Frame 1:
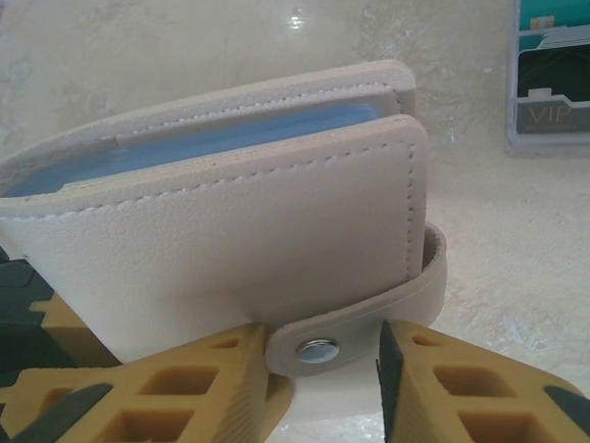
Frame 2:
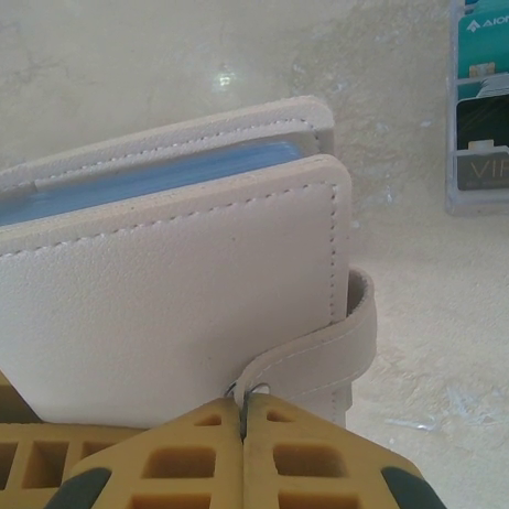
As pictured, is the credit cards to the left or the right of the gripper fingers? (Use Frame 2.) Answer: left
